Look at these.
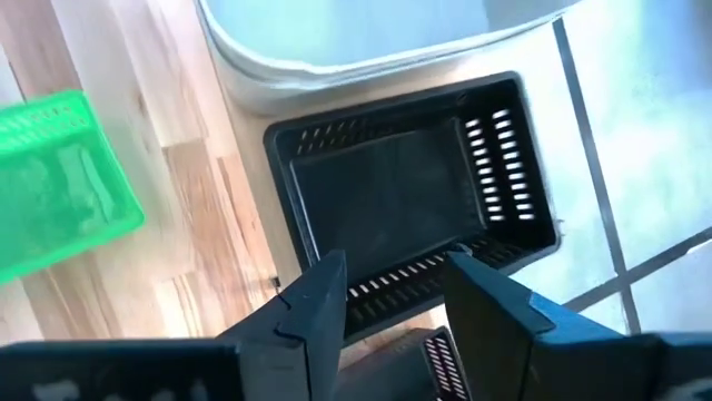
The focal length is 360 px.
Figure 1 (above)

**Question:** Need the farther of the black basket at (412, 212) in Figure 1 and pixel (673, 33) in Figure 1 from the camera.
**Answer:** Pixel (673, 33) in Figure 1.

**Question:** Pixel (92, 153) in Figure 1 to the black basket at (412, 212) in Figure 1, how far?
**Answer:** 28.6 cm.

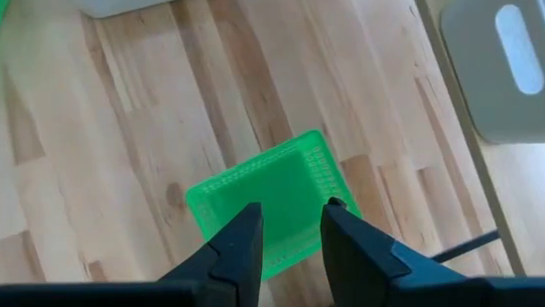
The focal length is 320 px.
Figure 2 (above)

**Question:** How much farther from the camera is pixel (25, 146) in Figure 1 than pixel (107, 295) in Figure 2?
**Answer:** 26.2 cm.

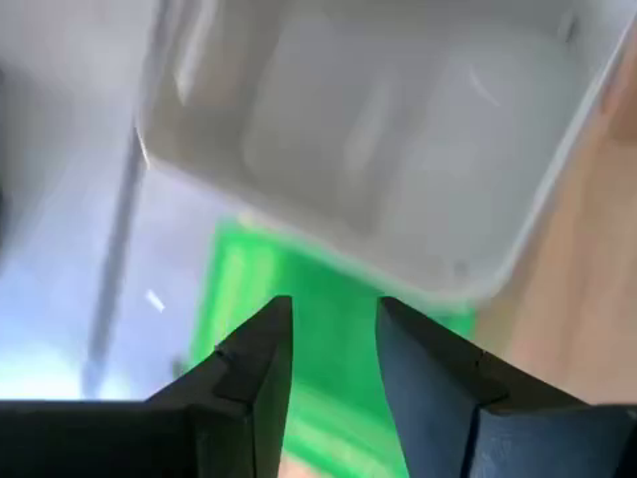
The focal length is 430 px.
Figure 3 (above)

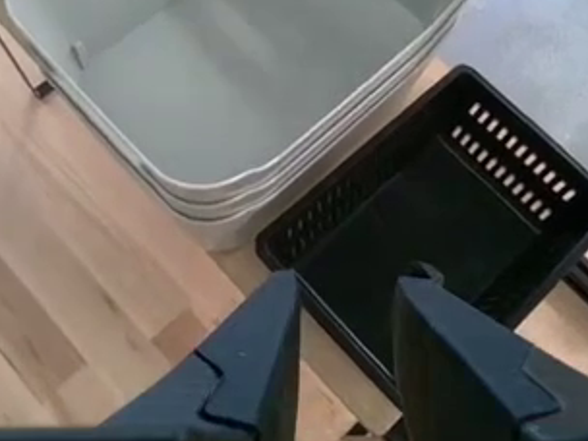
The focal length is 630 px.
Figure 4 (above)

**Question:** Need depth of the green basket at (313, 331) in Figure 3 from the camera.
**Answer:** 28.8 cm.

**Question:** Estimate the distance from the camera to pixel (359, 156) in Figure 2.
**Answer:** 40.7 cm.

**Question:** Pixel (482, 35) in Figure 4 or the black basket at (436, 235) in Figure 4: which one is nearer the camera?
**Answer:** The black basket at (436, 235) in Figure 4.

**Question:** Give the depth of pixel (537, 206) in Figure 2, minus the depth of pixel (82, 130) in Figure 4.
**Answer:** -27.4 cm.

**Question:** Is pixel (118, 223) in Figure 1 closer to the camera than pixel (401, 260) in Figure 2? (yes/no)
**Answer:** No.

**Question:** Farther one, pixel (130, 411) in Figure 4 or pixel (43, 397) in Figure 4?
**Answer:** Pixel (43, 397) in Figure 4.

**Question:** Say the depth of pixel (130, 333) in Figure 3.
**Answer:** 172.1 cm.

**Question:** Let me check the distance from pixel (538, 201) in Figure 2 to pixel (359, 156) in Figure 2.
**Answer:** 18.0 cm.

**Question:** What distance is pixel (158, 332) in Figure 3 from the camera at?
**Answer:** 165.9 cm.

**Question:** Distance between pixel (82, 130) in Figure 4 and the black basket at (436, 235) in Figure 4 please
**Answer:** 33.3 cm.

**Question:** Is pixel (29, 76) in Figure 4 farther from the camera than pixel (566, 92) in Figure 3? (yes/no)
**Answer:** Yes.

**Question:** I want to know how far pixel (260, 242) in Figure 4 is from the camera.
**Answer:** 30.2 cm.

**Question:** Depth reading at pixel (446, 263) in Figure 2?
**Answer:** 41.2 cm.

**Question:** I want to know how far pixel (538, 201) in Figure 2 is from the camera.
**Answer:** 26.9 cm.

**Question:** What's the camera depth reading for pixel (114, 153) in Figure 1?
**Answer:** 30.7 cm.

